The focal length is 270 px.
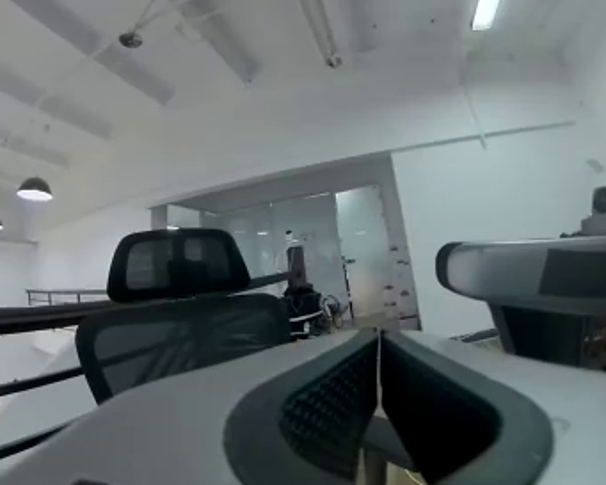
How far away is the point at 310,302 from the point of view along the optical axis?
1.52 meters

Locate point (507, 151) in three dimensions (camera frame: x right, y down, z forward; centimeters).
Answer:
(209.8, -90.8, 212.8)

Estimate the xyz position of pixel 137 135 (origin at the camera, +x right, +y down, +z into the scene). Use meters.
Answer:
(-2.722, -1.582, 3.938)

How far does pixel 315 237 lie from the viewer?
4896 millimetres

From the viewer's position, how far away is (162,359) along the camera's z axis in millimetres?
645

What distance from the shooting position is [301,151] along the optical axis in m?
2.92

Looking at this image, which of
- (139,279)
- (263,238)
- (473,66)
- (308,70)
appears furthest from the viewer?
(263,238)

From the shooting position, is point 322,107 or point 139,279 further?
point 322,107

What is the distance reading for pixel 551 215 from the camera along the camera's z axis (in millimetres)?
1989

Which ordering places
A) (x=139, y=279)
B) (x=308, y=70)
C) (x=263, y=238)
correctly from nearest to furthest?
(x=139, y=279) → (x=308, y=70) → (x=263, y=238)

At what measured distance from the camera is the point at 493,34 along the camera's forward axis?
188.0 centimetres

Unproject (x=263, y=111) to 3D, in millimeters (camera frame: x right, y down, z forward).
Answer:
(-536, -1592, 3097)

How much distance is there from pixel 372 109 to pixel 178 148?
8.841ft

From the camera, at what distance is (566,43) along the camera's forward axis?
1.57 metres

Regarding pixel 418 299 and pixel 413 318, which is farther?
pixel 413 318

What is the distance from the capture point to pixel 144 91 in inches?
126.21

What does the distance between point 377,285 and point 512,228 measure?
2648 mm

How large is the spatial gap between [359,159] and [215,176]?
5.984ft

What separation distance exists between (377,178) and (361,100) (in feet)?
5.99

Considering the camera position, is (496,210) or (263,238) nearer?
(496,210)

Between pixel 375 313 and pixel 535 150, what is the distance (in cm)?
352.0

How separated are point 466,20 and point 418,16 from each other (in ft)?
1.82

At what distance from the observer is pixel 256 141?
312.9cm
